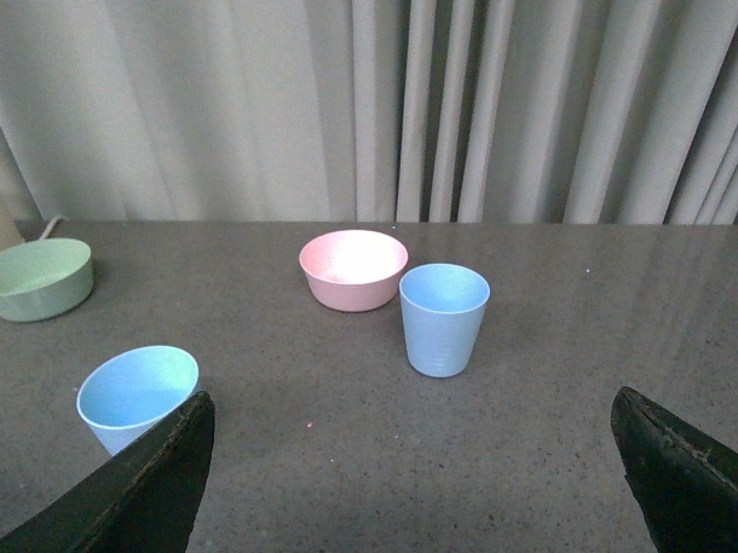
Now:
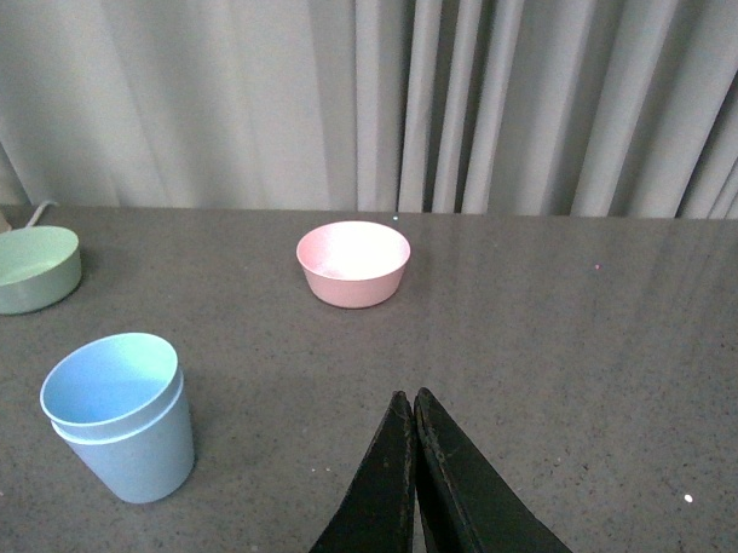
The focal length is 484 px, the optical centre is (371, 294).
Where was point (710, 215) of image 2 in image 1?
[697, 221]
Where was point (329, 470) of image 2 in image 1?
[333, 461]
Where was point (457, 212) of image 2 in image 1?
[453, 221]
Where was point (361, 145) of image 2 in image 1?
[359, 158]
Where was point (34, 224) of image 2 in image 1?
[47, 237]
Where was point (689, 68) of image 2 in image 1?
[670, 81]
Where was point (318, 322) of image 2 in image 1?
[321, 325]
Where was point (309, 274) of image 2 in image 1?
[311, 280]
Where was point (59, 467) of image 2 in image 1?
[77, 462]
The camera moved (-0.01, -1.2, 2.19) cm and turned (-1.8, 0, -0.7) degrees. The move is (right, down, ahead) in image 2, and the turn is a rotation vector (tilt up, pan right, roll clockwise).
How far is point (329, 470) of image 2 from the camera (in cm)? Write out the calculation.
In image 1: (333, 461)
Lens distortion: small
Corrected for the turn = (333, 461) rotated by (1.8, 0, 0.7) degrees = (331, 444)
Shift in y = 444 - 470 = -26 px
Pixels from centre = 444 - 294 = 150 px
Depth = (focal length * move down - pixels from centre * move ahead) / shift = (484 * (-1.2) - 150 * 2.19) / (-26) = (-580.8 - 328.5) / (-26) = -909.3 / (-26) = 35.0 cm
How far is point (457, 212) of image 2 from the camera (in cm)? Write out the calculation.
In image 1: (453, 221)
Lens distortion: small
Corrected for the turn = (453, 221) rotated by (1.8, 0, 0.7) degrees = (454, 206)
Shift in y = 206 - 212 = -6 px, too small to triangulate
Estimated depth: about 70.9 cm
